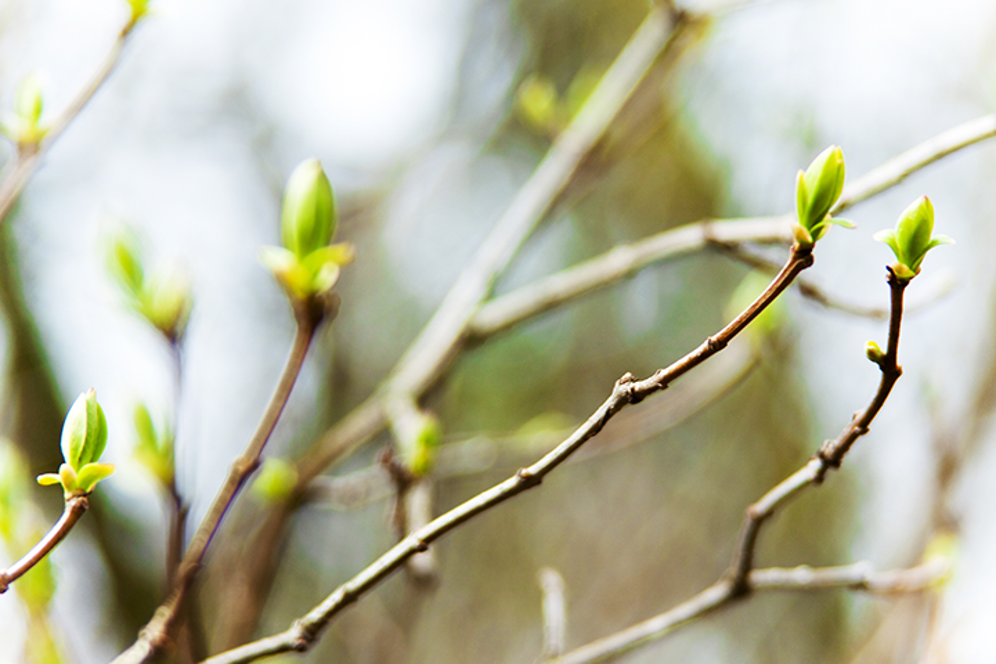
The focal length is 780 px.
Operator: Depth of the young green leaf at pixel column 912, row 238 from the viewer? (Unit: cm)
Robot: About 12 centimetres
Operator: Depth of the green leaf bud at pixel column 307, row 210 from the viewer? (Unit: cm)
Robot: About 14 centimetres
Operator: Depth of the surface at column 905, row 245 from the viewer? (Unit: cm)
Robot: About 12 centimetres
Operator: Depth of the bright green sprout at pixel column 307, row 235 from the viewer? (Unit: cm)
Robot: About 15 centimetres
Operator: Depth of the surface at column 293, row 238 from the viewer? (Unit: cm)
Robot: About 15 centimetres
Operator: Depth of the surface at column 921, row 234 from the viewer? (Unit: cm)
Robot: About 12 centimetres
